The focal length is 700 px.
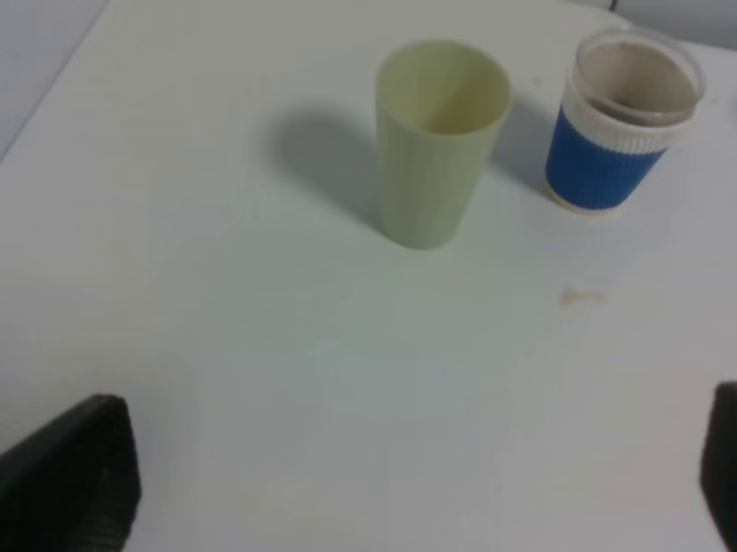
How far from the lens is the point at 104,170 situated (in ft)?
1.48

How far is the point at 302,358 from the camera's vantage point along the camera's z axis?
376 millimetres

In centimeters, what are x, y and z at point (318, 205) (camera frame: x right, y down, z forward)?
(-3.2, -4.2, 44.7)

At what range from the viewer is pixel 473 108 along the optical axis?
15.06 inches

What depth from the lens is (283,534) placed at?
12.55 inches

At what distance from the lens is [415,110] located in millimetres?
391

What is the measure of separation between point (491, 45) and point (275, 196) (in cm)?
24.2

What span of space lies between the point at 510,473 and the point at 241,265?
19.0cm

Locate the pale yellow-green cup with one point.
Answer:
(434,144)

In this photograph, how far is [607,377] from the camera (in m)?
0.38

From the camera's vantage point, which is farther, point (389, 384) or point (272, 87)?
point (272, 87)

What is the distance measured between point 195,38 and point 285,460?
0.36 m

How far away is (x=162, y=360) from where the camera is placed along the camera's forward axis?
1.213 ft

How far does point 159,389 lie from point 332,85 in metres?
0.27

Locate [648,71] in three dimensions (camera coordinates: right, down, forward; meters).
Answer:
(0.162, -0.115, 0.409)

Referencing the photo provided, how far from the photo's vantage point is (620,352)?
39.3 cm

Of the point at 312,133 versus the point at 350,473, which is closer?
the point at 350,473
